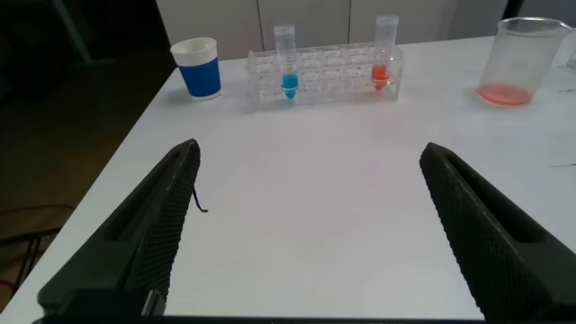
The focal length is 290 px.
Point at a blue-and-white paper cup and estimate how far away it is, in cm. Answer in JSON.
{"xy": [194, 53], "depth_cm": 46.7}
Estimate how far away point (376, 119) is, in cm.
43.3
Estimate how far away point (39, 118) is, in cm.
216.0
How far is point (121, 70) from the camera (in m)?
2.700
